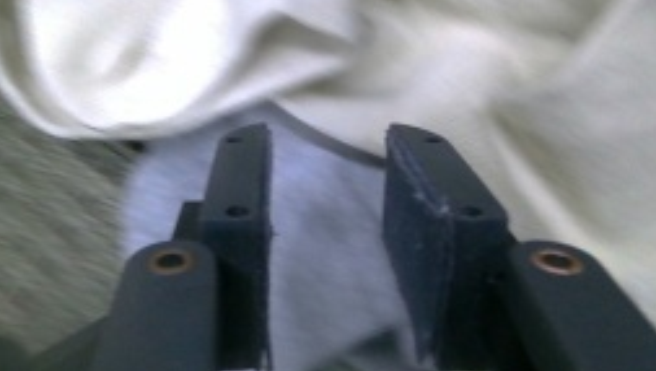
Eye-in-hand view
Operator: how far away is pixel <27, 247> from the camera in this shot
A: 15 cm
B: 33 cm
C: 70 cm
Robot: A: 15 cm
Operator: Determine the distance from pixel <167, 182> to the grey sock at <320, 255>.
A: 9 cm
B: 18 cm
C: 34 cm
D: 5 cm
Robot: D: 5 cm
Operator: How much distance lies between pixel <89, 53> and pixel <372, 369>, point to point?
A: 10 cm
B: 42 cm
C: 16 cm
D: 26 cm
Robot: A: 10 cm
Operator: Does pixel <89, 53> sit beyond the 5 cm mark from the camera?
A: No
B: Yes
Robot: B: Yes
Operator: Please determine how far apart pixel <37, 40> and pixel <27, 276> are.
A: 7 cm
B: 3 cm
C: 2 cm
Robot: A: 7 cm
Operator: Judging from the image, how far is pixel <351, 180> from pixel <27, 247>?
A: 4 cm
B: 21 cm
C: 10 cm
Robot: C: 10 cm
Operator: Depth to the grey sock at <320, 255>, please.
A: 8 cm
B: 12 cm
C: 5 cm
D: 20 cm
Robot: B: 12 cm
